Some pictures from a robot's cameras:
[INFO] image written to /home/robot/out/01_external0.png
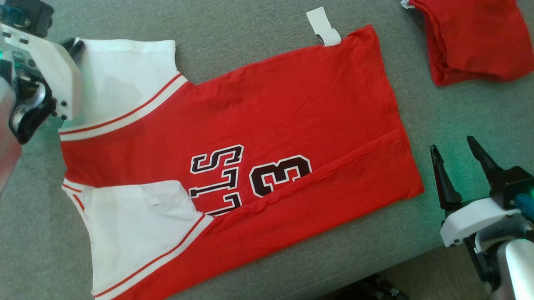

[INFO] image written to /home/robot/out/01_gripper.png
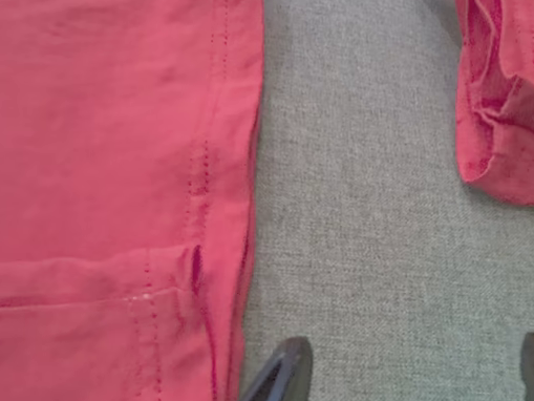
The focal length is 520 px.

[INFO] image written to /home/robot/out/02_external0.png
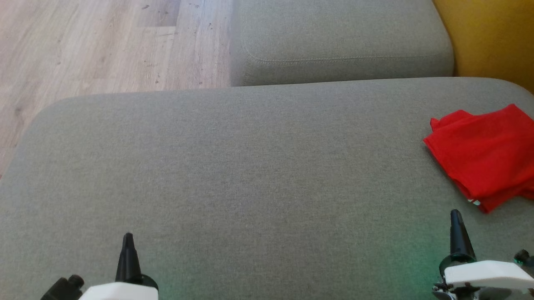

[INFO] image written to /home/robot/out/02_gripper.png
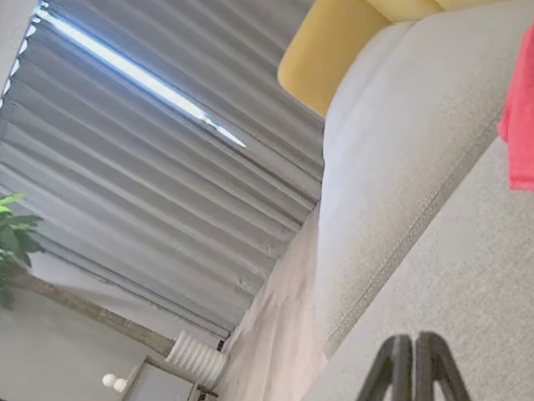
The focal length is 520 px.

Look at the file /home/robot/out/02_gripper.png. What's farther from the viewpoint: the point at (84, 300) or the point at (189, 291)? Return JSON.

{"result": "point at (189, 291)"}

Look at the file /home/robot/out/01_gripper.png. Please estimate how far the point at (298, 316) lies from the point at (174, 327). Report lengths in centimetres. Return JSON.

{"result_cm": 3.1}

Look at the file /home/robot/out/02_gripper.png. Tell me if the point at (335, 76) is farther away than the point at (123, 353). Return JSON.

{"result": false}

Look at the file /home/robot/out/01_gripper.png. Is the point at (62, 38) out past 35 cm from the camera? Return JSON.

{"result": false}

